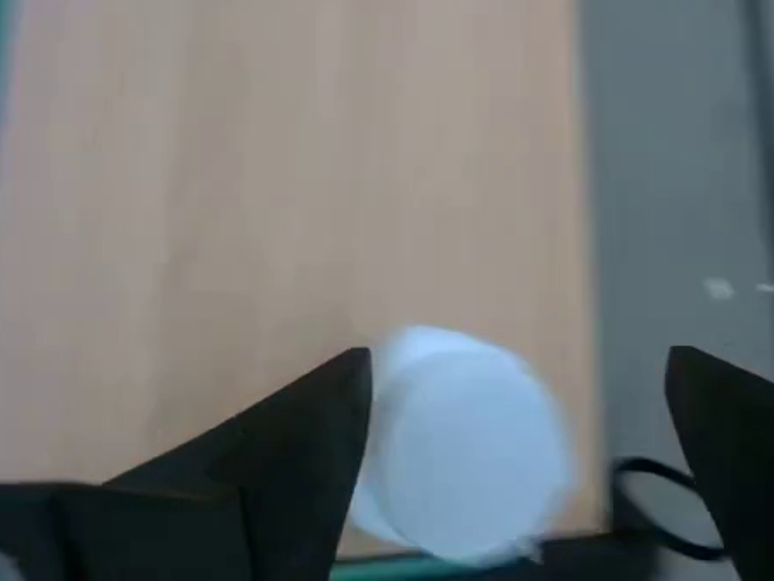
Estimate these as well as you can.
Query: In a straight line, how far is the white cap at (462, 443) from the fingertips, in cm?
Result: 1.8
